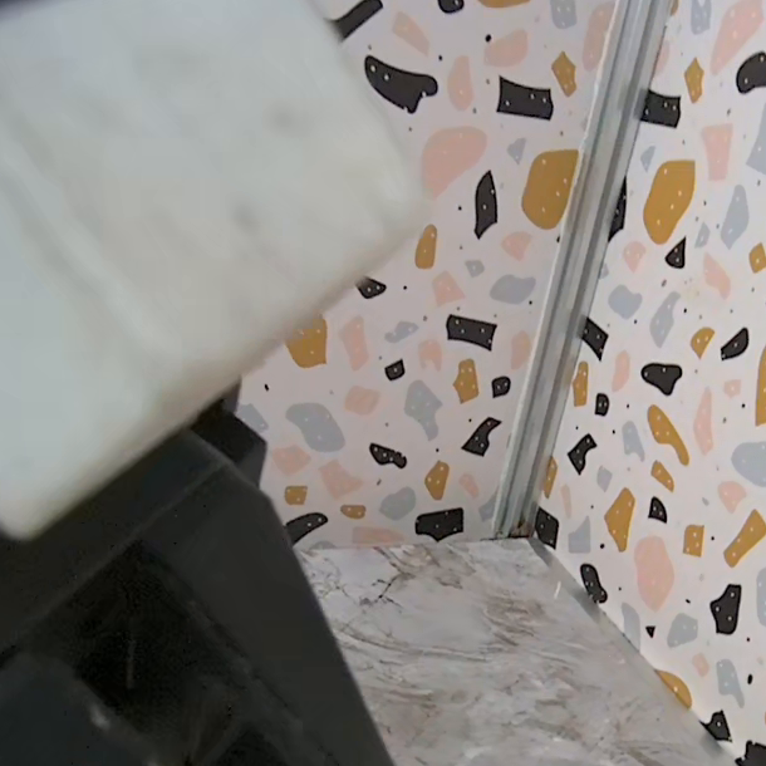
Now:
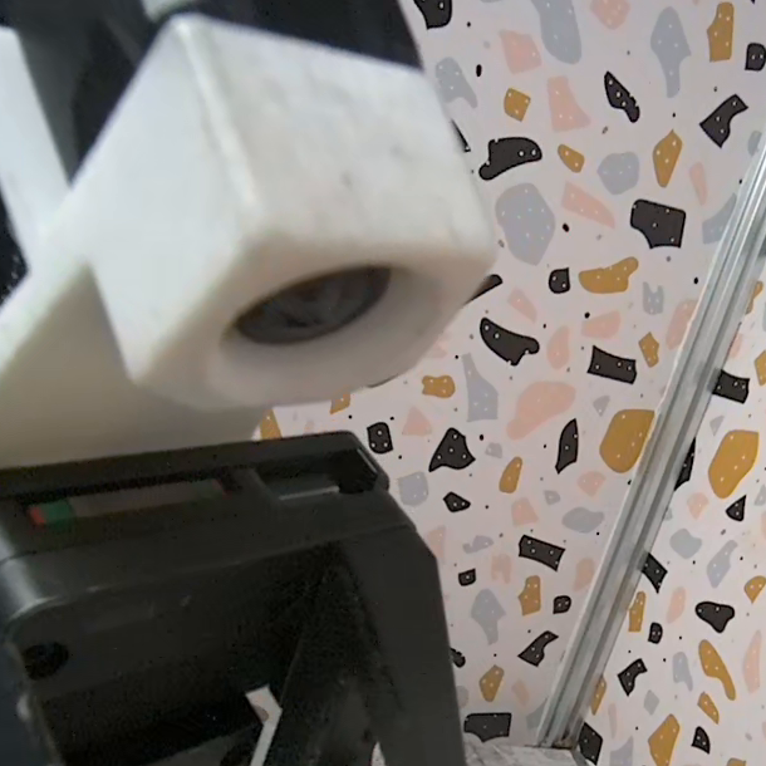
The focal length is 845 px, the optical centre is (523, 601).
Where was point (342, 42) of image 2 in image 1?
moved
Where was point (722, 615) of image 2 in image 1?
[669, 376]
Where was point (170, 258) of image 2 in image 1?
moved
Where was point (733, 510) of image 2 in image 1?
[673, 256]
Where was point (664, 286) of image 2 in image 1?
out of view
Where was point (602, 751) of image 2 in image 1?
[559, 534]
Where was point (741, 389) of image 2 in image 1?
[672, 111]
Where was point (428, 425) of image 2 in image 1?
hidden
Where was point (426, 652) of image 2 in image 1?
moved
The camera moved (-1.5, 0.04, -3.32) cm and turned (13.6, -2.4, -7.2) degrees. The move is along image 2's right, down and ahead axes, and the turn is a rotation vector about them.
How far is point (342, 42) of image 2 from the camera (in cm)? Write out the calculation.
In image 1: it moved, so can't triangulate
Depth ~ 8.0 cm
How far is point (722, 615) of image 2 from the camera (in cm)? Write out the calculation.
In image 1: (669, 376)
Lens distortion: small, but non-square pixels can throw off triangulation
Depth ~ 77.7 cm
